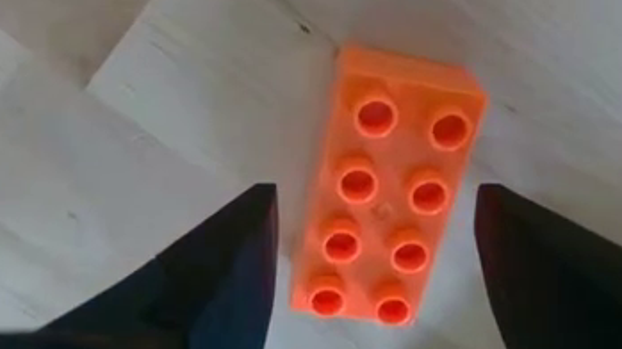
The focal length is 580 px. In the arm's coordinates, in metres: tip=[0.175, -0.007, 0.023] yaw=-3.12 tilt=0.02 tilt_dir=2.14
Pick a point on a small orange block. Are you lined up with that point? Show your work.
Small orange block: at (410, 102)
Going straight down, the gripper lands at: (377, 152)
Gap right in the picture ≈ 0.007 m
Gap up in the picture ≈ 0.013 m
Picture right, in the arm's axes = (cos(yaw), sin(yaw)) = (cos(-3.12), sin(-3.12)) = (-1.000, -0.022)
Picture up, in the arm's axes = (-sin(yaw), cos(yaw)) = (0.022, -1.000)
Move = gap right * picture right + gap up * picture up = 0.007 * (-1.000, -0.022) + 0.013 * (0.022, -1.000) = (-0.007, -0.013) m
New position = tip + move = (0.175, -0.007) + (-0.007, -0.013) = (0.168, -0.020) m
Length of the move = sqrt((-0.007)^2 + (-0.013)^2) = 0.015 m
Lined up (within 0.02 m)? 0.015 < 0.02, so yes
